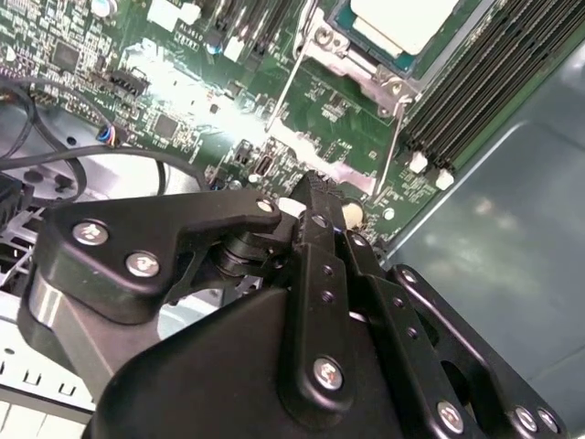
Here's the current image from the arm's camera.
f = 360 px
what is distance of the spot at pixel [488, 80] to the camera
Around 8 inches.
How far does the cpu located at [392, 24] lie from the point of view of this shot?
Around 7 inches.
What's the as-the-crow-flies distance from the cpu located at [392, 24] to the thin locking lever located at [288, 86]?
Around 2 inches.
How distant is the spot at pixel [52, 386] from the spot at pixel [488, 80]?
Around 12 inches.
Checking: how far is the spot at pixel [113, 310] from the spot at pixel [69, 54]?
Around 7 inches.
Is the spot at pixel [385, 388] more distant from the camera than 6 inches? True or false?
False.
